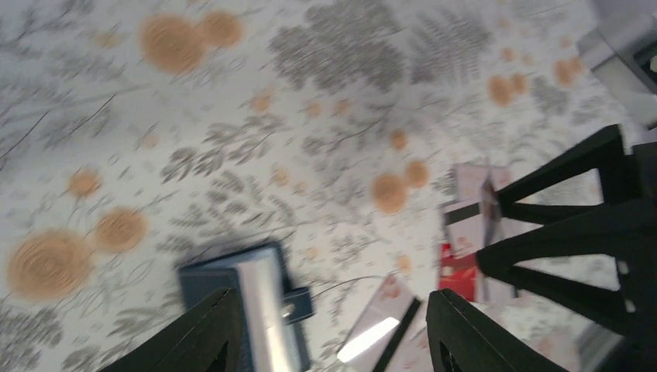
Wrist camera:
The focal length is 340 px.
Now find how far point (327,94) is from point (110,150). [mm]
177 millimetres
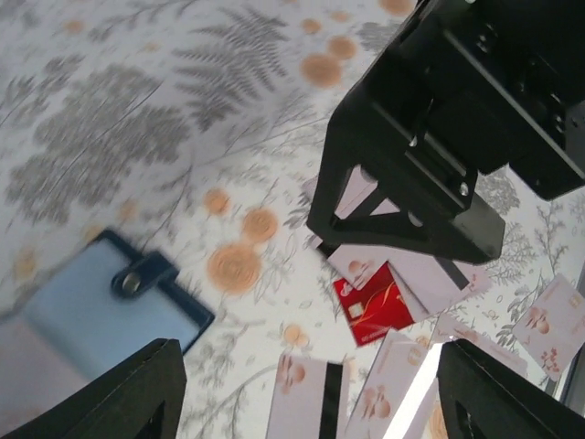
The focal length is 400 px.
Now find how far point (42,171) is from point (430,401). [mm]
340 millimetres
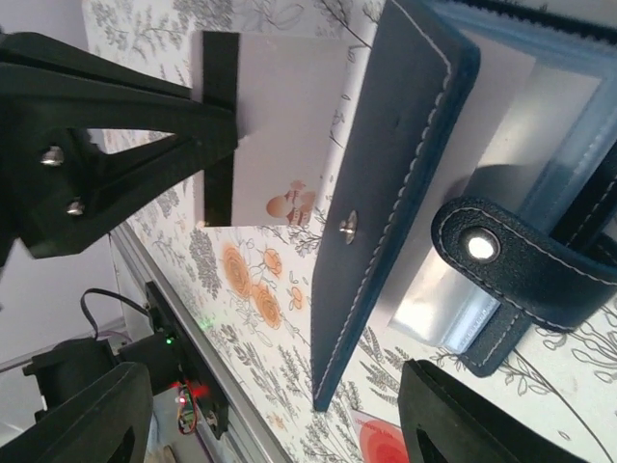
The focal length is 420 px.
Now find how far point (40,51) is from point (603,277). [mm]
170 millimetres
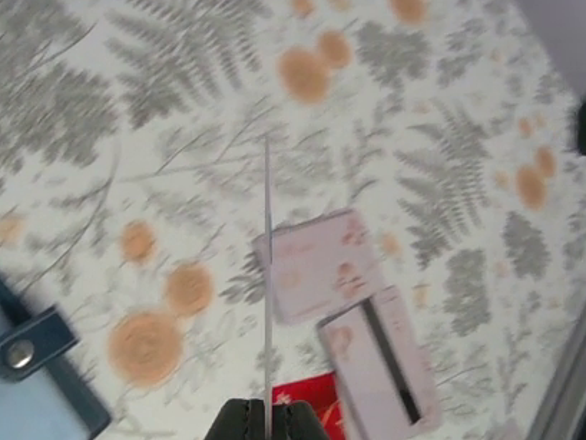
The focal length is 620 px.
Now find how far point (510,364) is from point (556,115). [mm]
263 millimetres
